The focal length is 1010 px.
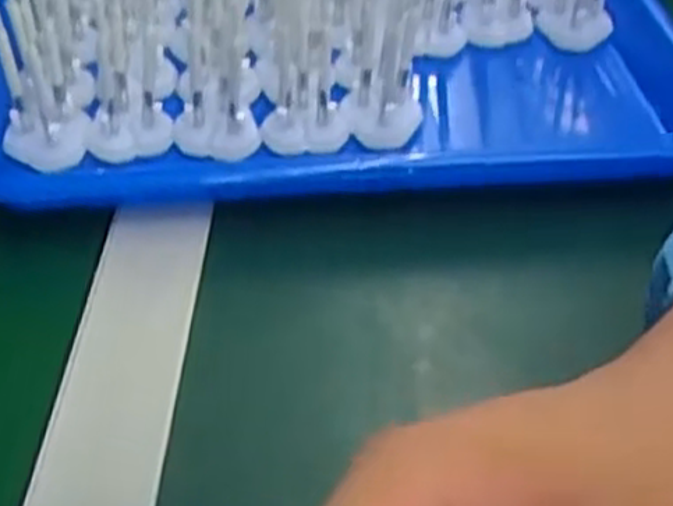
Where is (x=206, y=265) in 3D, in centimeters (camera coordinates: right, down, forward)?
(-5.1, 0.5, 40.0)

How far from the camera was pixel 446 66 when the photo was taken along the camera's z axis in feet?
1.661

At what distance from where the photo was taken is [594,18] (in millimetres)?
517

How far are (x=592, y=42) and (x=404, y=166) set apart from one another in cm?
17.7

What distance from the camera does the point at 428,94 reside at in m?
0.497

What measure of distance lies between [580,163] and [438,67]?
0.117 m

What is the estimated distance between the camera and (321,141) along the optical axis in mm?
438

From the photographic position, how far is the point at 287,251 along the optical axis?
1.353ft

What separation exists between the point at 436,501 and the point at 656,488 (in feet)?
0.135

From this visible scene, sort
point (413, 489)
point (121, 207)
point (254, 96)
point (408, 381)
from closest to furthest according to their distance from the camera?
point (413, 489)
point (408, 381)
point (121, 207)
point (254, 96)

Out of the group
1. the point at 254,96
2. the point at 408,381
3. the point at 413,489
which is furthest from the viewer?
the point at 254,96

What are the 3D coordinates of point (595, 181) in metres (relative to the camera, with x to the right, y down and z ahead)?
(0.112, -0.031, 0.439)

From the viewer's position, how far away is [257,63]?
19.09 inches

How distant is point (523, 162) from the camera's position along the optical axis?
0.407 meters

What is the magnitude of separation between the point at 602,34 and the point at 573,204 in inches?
5.01

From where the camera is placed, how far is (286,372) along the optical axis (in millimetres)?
372

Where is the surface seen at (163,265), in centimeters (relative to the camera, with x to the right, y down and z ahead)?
(-6.7, 0.4, 39.2)

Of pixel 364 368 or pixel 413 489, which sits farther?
pixel 364 368

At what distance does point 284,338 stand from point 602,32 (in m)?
0.257

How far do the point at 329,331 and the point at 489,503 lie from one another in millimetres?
188

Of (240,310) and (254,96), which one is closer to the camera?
(240,310)

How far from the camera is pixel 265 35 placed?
493 mm

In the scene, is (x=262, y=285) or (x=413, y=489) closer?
(x=413, y=489)
